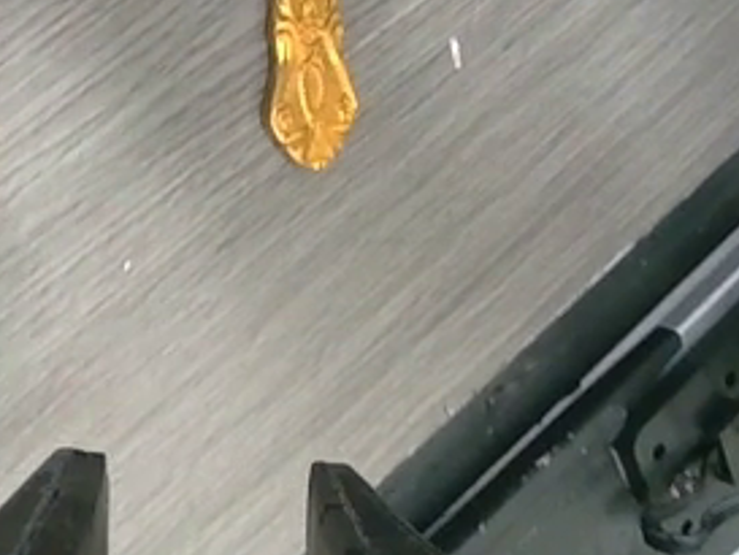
pixel (634, 426) distance to camera:
0.379 meters
range to pixel (1, 412):
0.244 meters
depth reading for pixel (36, 488):
0.121 meters
camera-to-pixel (258, 469) distance:
0.293 meters
depth reading for pixel (464, 326):
0.329 meters
estimated 3D distance, pixel (634, 426) to pixel (464, 326):
0.088 meters
